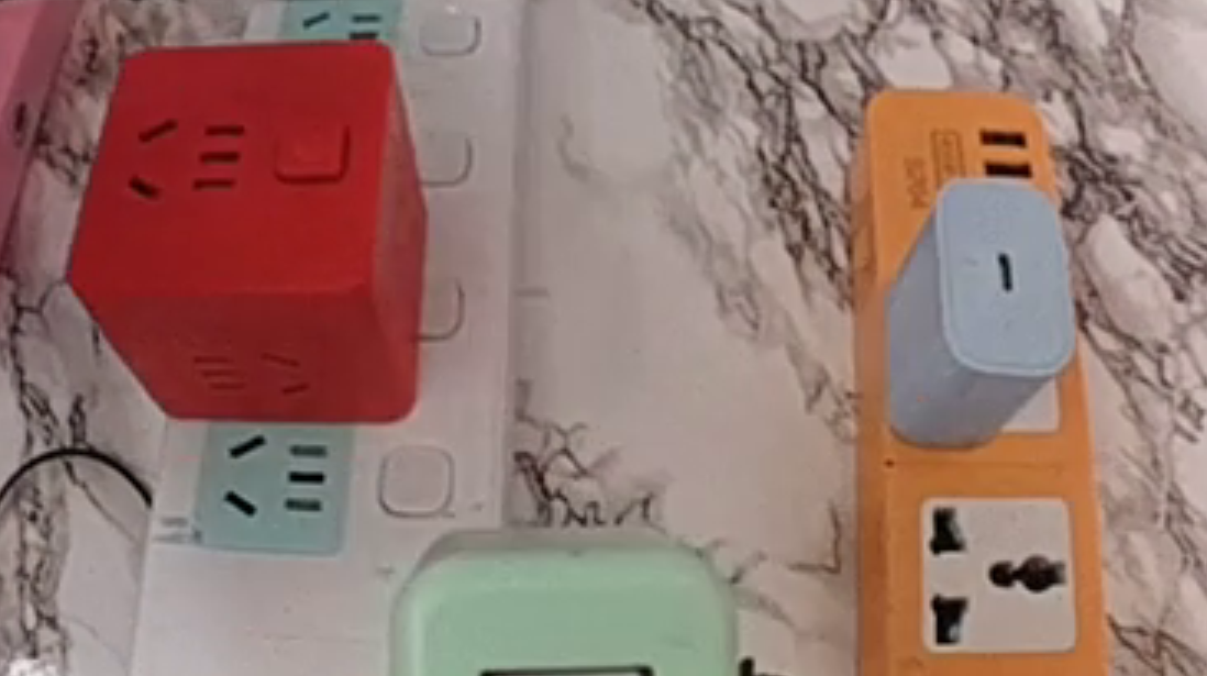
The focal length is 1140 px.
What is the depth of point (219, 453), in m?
0.24
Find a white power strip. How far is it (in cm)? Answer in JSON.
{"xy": [258, 651], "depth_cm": 21.6}
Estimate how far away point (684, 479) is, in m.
0.26
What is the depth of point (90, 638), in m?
0.25
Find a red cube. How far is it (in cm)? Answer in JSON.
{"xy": [252, 222], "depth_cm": 20.4}
